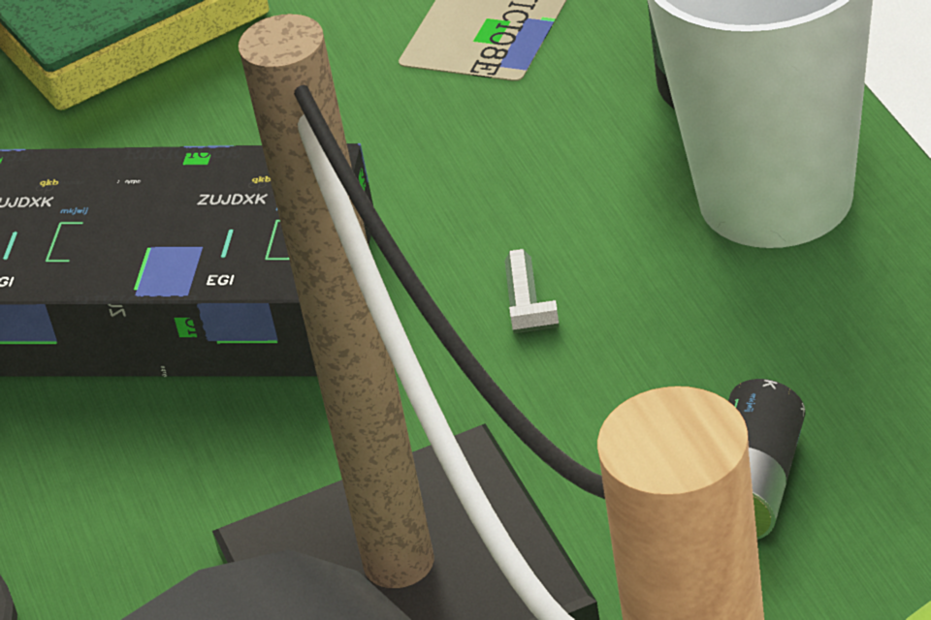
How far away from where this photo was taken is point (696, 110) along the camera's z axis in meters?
0.937

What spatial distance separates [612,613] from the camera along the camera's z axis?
85.7 centimetres

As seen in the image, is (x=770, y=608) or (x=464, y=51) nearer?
(x=770, y=608)

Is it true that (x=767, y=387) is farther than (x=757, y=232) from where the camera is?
No

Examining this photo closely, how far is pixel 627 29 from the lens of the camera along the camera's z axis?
3.551 feet

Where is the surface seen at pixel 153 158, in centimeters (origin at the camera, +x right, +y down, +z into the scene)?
(-11.7, -5.7, 100.1)

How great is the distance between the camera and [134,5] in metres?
1.095

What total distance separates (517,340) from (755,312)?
0.280ft

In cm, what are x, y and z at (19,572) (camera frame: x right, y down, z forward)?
(-15.1, 8.9, 90.6)

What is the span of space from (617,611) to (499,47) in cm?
30.6

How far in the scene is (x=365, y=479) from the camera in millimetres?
824

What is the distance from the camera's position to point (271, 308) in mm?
935

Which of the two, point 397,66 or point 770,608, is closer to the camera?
point 770,608

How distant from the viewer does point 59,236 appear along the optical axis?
3.197 feet

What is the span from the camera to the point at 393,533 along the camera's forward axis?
0.840m

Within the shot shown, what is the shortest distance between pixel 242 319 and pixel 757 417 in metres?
0.188

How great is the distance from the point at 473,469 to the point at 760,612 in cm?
37.7
